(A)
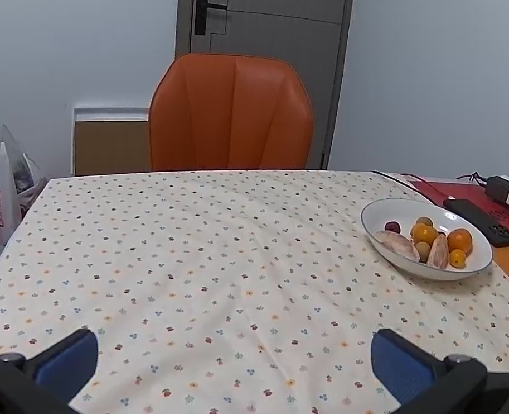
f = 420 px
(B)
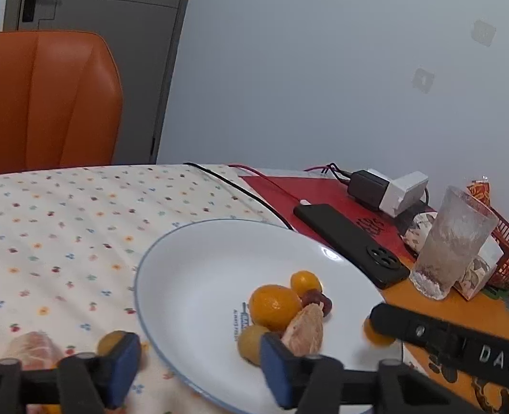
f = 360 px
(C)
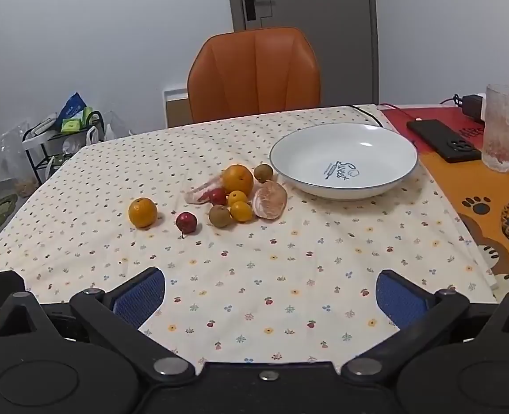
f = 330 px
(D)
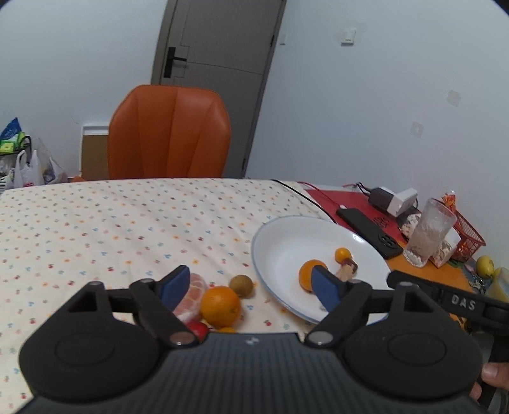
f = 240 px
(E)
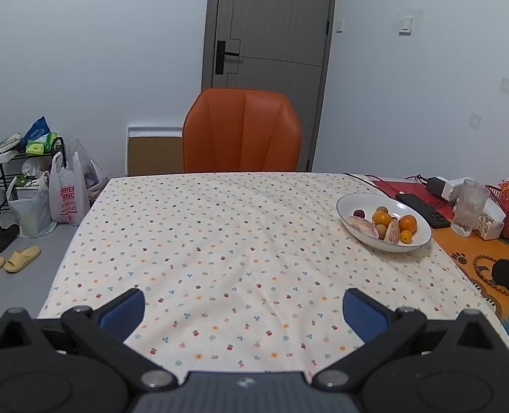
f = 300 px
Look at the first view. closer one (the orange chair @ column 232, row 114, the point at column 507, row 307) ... point at column 507, row 307
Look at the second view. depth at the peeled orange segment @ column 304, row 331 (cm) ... 23.4
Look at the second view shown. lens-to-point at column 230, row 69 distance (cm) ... 138.6
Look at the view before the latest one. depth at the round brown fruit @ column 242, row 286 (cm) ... 25.8
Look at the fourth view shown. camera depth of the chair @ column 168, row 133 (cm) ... 88.0
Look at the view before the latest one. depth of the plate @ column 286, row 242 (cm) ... 34.9
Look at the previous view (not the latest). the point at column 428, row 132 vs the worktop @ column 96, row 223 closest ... worktop @ column 96, row 223
